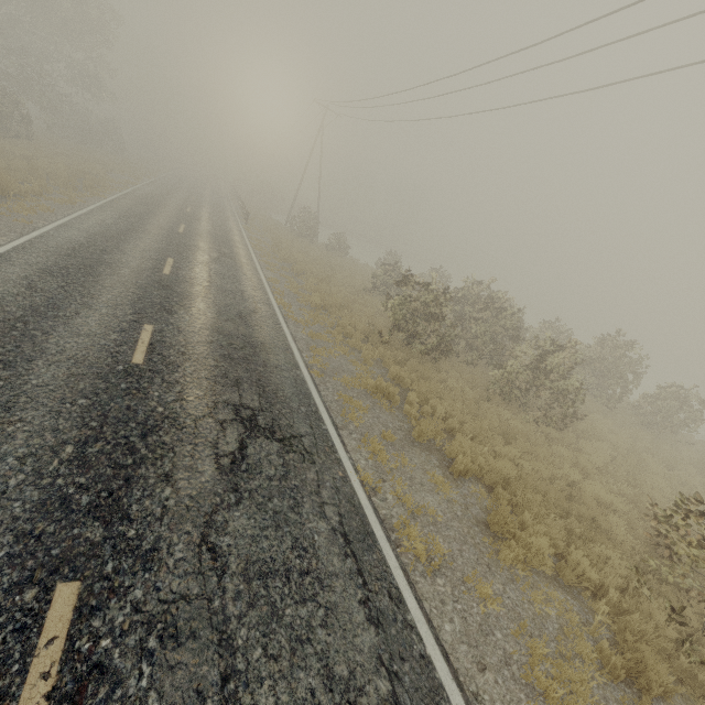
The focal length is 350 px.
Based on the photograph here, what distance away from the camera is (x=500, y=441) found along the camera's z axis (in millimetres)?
9484

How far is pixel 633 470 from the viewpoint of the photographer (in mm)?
11438

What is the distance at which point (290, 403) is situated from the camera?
7.38 metres

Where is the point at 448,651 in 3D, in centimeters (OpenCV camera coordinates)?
(115, 356, 419)

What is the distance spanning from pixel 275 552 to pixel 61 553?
2135 mm

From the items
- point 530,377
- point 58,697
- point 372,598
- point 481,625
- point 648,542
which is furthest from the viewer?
point 530,377

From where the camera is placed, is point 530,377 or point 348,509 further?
point 530,377

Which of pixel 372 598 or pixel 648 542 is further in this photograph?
pixel 648 542

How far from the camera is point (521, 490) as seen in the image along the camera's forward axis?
771 centimetres

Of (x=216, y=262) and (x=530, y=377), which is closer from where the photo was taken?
(x=530, y=377)

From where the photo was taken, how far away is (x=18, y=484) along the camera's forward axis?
385 cm

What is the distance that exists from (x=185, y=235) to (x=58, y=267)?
871 cm

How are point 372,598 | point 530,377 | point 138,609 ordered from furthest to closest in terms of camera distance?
point 530,377 > point 372,598 > point 138,609

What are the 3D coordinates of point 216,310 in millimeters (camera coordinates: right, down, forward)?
(-3953, -1232, 10242)

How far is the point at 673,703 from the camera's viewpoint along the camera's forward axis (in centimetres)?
461

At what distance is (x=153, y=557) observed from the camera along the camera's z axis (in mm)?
3688

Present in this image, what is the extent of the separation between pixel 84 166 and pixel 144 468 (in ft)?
88.7

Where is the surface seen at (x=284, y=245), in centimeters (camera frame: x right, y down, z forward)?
(-495, -786, 2578)

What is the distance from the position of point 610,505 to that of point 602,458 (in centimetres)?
321

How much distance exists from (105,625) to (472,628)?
4.20 metres

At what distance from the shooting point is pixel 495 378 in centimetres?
1233

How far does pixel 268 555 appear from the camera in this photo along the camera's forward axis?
13.8 ft
